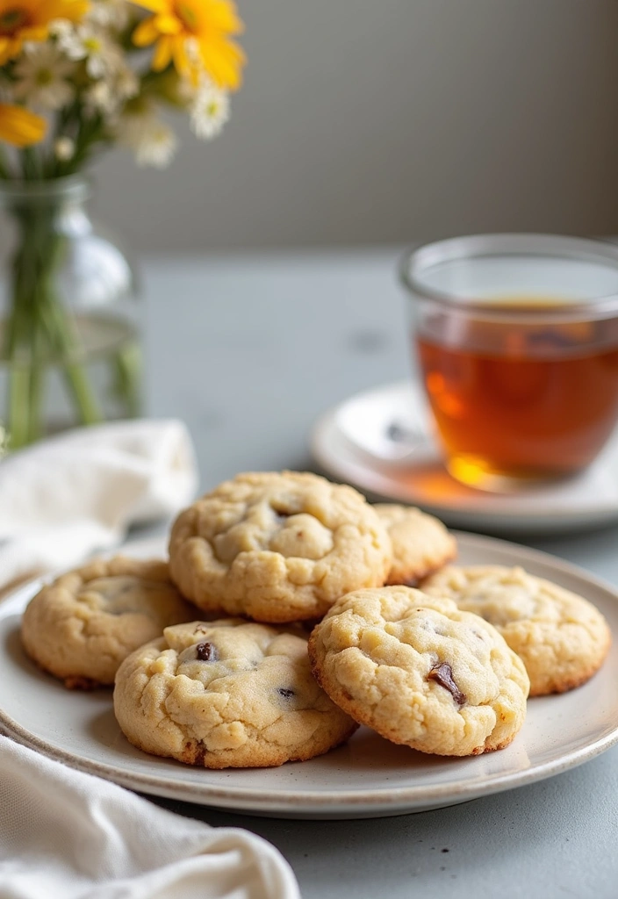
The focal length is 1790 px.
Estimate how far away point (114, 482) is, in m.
0.758
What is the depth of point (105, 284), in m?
0.798
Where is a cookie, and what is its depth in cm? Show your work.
Location: (227, 698)
Edge pixels: (116, 685), (353, 721)
Apparent span = √((353 - 116)² + (721 - 685)²) = 240 px
Real span ≈ 7.3 cm
Depth = focal length × real span / apparent span = 1790 × 7.3 / 240 = 54.4 cm
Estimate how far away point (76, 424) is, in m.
0.812
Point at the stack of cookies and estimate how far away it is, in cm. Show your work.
Location: (309, 629)
Edge pixels: (26, 621), (606, 638)
Apparent span = √((606 - 26)² + (638 - 621)²) = 580 px
Real span ≈ 18.7 cm
Depth = focal length × real span / apparent span = 1790 × 18.7 / 580 = 57.7 cm
